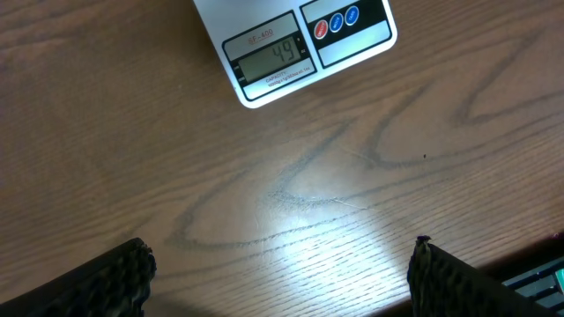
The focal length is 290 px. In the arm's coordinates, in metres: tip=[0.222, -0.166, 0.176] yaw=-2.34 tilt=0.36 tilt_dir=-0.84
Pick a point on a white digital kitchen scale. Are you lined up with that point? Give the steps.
White digital kitchen scale: at (286, 40)
Where the gripper would land: (277, 175)
Gap right in the picture ≈ 0.006 m
Gap up in the picture ≈ 0.122 m
Picture right, in the arm's axes = (cos(yaw), sin(yaw)) = (cos(-2.34), sin(-2.34)) = (-0.696, -0.718)
Picture up, in the arm's axes = (-sin(yaw), cos(yaw)) = (0.718, -0.696)
Move = gap right × picture right + gap up × picture up = 0.006 × (-0.696, -0.718) + 0.122 × (0.718, -0.696) = (0.083, -0.089) m
New position = tip + move = (0.222, -0.166) + (0.083, -0.089) = (0.305, -0.255) m
Distance to move = √(0.083² + (-0.089)²) = 0.122 m
Lined up (within 0.02 m)? 0.122 ≥ 0.02, so no
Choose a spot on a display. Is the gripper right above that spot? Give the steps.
Display: at (278, 55)
Where the gripper would land: (277, 175)
Gap right in the picture ≈ 0.000 m
Gap up in the picture ≈ 0.108 m
Picture right, in the arm's axes = (cos(yaw), sin(yaw)) = (cos(-2.34), sin(-2.34)) = (-0.696, -0.718)
Picture up, in the arm's axes = (-sin(yaw), cos(yaw)) = (0.718, -0.696)
Move = gap right × picture right + gap up × picture up = 0.000 × (-0.696, -0.718) + 0.108 × (0.718, -0.696) = (0.078, -0.075) m
New position = tip + move = (0.222, -0.166) + (0.078, -0.075) = (0.300, -0.241) m
Distance to move = √(0.078² + (-0.075)²) = 0.108 m
Lined up (within 0.02 m)? 0.108 ≥ 0.02, so no
